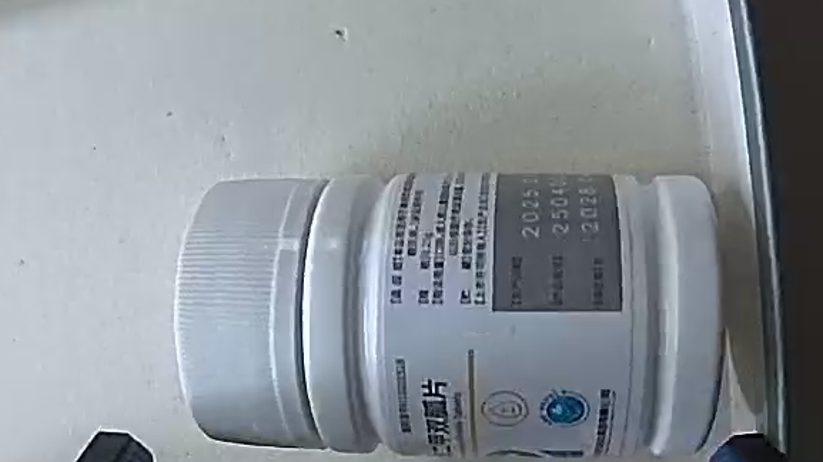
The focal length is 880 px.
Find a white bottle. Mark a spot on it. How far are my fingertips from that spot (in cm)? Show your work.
Where the fingertips would meet: pixel (439, 454), depth ≈ 12.9 cm
White bottle: pixel (472, 315), depth ≈ 10.0 cm
Forward = object depth − fingertip depth = 10.0 − 12.9 = -2.9 cm
Right of the fingertips ≈ 0.4 cm
Down from the fingertips ≈ -2.5 cm
Distance = √(forward² + right² + down²) = √((-2.9)² + 0.4² + (-2.5)²) = 3.8 cm
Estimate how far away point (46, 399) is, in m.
0.150
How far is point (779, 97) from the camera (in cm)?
13.2
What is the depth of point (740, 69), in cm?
9.9
